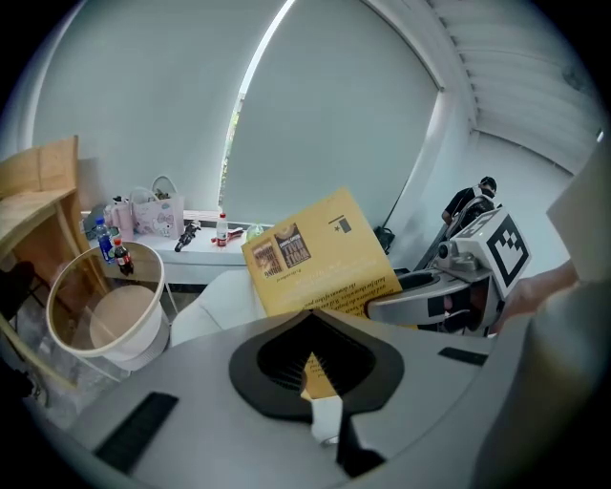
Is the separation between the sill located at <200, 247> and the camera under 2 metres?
Yes
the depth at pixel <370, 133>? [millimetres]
926 millimetres
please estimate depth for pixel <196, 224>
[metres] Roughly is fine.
0.78 metres
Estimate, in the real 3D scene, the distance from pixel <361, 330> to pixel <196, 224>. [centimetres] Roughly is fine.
105 centimetres
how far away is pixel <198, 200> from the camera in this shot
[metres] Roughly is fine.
0.81 metres
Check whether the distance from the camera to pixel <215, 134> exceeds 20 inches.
Yes
